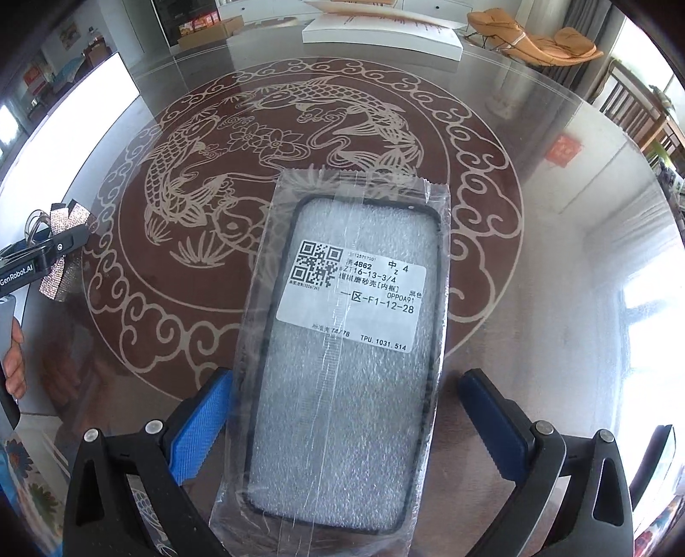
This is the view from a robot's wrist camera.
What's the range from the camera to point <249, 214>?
14.0 centimetres
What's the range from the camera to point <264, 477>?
9.1 centimetres
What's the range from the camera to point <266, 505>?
8.6 centimetres
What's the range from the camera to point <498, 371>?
11.4 centimetres
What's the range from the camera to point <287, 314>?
11.2 centimetres
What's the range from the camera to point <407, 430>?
9.6 centimetres
